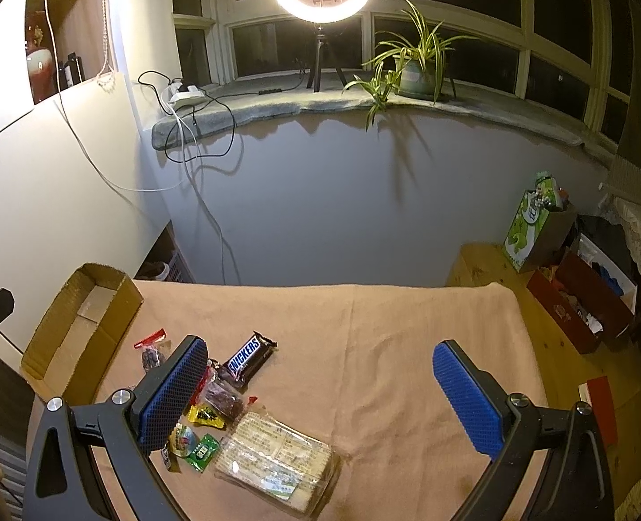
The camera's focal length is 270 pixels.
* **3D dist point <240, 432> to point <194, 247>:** 86.7 centimetres
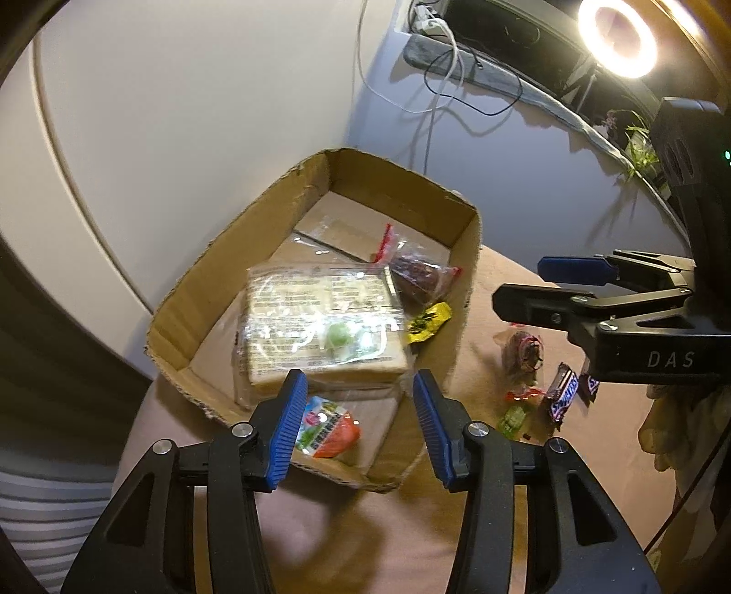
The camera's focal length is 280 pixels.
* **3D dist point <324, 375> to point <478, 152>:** 63.0 centimetres
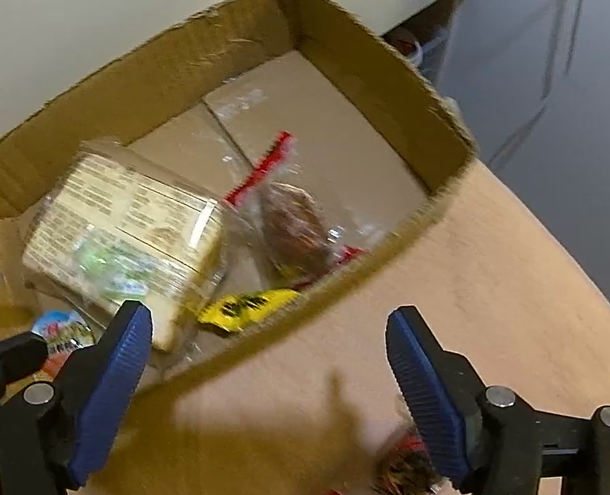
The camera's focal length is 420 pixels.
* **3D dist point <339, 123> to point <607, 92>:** 47.1 centimetres
